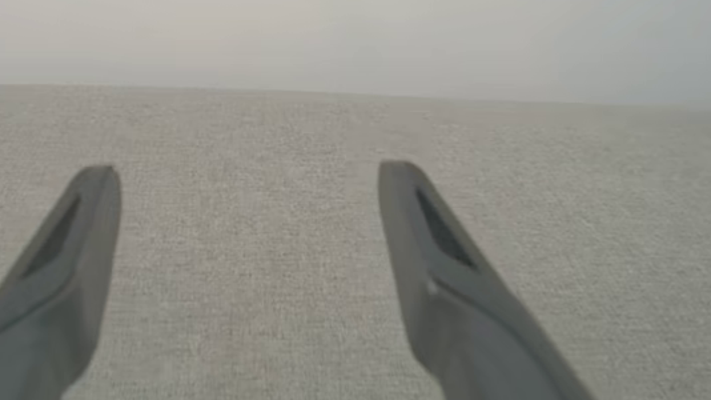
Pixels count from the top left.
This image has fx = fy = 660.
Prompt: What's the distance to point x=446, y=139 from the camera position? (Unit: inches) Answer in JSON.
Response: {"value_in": 17.4}

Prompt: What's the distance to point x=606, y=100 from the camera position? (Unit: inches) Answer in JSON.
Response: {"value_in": 30.0}

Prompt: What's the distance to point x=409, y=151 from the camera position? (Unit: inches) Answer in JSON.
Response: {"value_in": 16.7}

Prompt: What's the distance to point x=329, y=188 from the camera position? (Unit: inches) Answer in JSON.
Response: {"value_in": 14.7}

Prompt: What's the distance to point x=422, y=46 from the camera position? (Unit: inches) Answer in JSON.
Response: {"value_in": 26.9}

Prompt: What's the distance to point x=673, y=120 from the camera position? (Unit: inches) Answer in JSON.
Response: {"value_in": 20.1}

